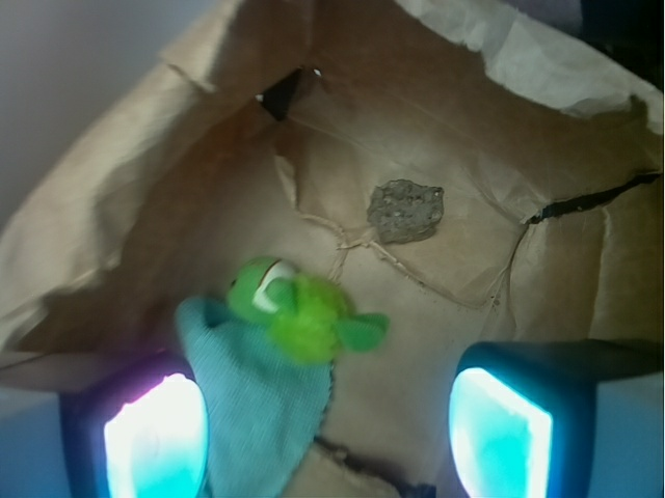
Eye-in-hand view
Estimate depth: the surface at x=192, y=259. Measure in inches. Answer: 7.8 inches
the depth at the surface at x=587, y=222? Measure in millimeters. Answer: 149 millimeters
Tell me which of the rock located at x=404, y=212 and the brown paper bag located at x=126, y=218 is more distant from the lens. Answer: The rock
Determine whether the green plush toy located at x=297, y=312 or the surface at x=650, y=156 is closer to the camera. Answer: The surface at x=650, y=156
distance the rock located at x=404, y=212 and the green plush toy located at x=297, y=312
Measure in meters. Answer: 0.077 meters
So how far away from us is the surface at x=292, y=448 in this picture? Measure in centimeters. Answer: 17.1 centimeters
